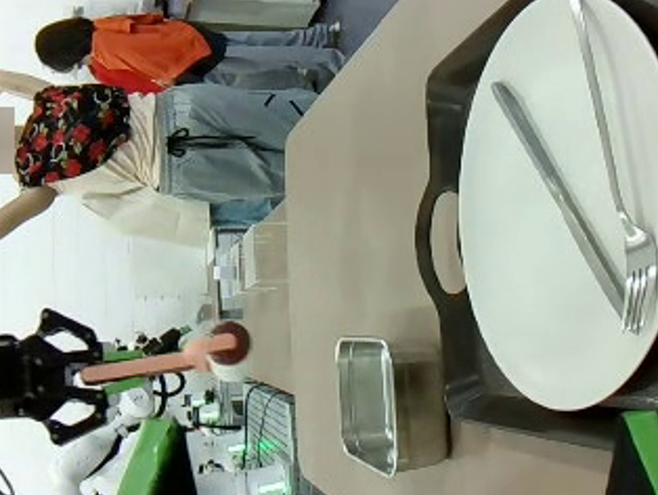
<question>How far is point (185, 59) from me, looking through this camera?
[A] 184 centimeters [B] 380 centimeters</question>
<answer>B</answer>
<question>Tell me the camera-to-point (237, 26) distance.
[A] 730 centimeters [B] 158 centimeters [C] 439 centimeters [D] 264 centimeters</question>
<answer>C</answer>
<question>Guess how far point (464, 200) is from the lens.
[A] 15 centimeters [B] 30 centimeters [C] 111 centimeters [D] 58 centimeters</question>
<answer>D</answer>
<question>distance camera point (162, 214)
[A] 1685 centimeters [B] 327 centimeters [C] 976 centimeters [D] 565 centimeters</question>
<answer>B</answer>
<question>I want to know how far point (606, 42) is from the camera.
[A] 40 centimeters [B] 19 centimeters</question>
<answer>A</answer>
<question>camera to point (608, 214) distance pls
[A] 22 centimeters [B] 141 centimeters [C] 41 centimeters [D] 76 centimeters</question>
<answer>C</answer>
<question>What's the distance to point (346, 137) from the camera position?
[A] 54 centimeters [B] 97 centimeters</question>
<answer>B</answer>
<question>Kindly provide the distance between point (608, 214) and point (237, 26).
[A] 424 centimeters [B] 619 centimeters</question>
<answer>A</answer>
